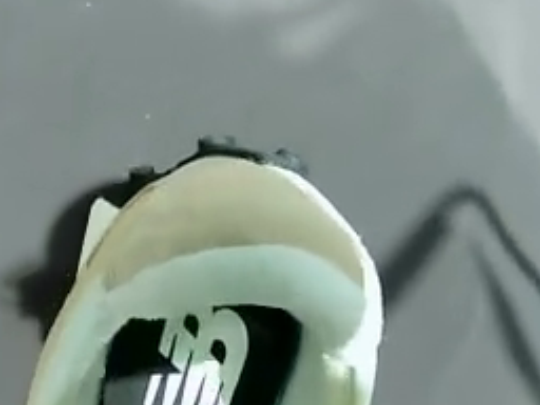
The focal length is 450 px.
* **relative depth the surface at (494, 136) wrt the surface at (292, 140):** 0.035 meters
* **relative depth the surface at (536, 380) wrt the surface at (309, 167):** 0.041 meters
* **d(the surface at (346, 62), the surface at (292, 140)):** 0.049 meters
